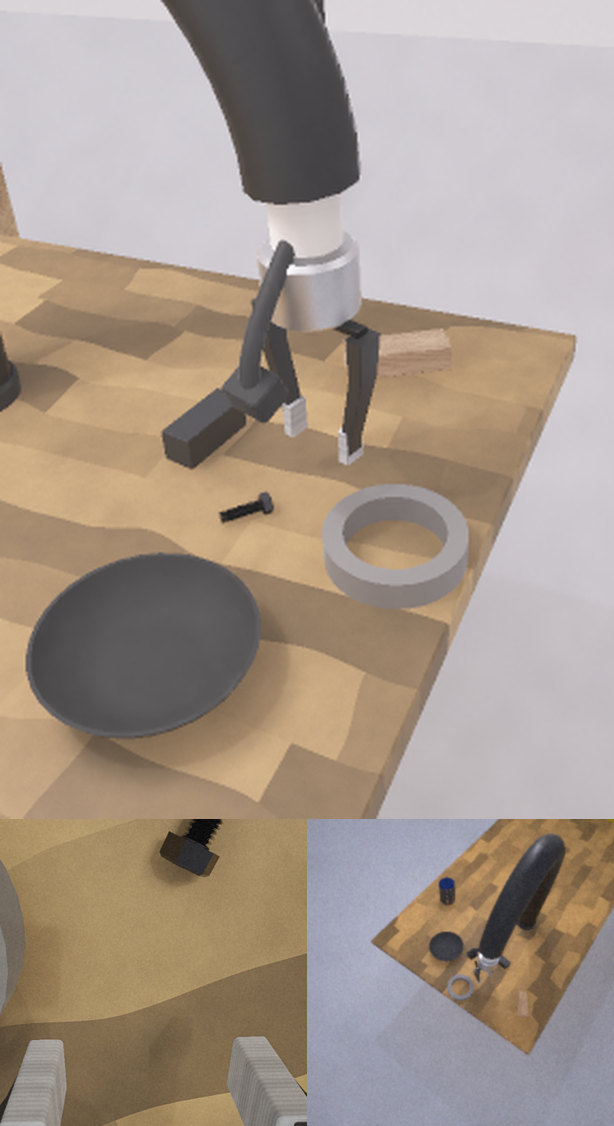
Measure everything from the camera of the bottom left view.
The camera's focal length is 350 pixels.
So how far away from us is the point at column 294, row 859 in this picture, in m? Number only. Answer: 0.12
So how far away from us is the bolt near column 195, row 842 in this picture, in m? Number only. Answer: 0.11
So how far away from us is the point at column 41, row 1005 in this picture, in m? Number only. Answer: 0.14
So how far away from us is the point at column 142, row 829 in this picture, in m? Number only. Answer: 0.11
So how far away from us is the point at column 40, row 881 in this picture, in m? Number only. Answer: 0.12
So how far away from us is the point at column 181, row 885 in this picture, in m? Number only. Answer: 0.12
